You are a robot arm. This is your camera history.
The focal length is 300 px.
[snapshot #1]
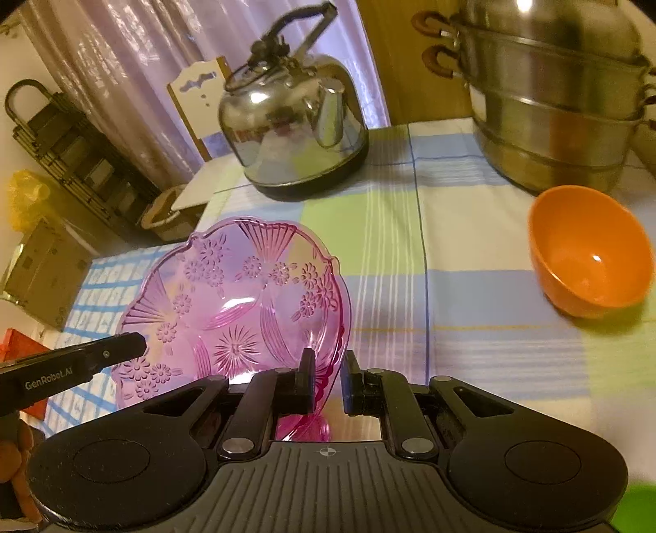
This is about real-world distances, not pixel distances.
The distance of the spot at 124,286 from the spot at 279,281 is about one hundred ten centimetres.
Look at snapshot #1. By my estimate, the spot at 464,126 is forty-six centimetres from the camera.
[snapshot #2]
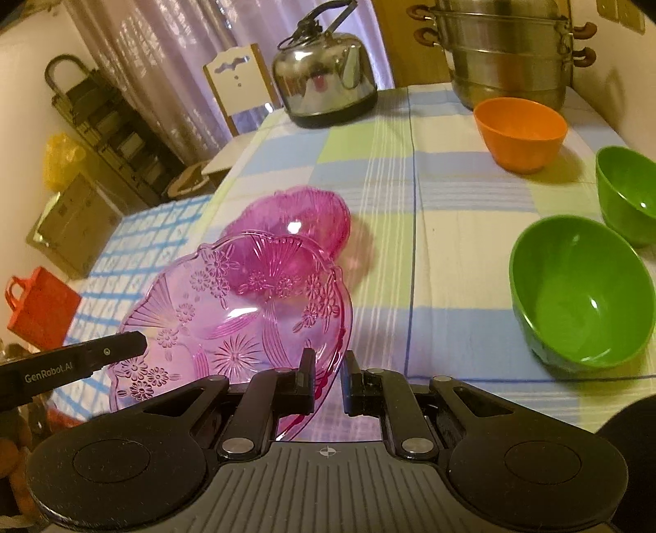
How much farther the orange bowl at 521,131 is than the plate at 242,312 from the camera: seventeen centimetres.
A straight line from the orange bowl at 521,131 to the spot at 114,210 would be two hundred three centimetres long.
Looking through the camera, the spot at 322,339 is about sixteen centimetres away.
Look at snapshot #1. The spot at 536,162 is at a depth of twenty-nine centimetres.
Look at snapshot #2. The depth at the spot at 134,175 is one hundred seventy-six centimetres.
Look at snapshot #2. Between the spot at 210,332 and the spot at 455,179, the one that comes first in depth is the spot at 210,332.
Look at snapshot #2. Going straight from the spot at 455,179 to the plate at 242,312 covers thirty-six centimetres.
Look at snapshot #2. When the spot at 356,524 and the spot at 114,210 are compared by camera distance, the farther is the spot at 114,210.
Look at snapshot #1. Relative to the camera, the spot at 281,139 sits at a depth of forty centimetres.
